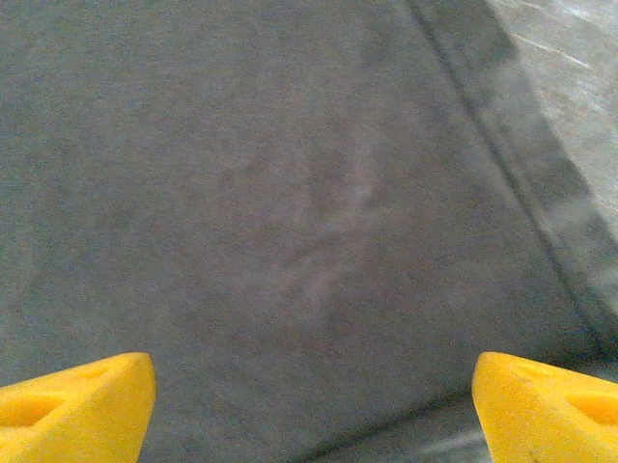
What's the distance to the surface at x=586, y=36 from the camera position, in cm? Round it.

13

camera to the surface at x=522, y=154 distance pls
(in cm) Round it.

14

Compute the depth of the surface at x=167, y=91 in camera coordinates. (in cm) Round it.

16

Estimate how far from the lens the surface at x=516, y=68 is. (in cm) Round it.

14

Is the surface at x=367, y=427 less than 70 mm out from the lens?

No

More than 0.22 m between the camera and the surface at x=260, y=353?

No

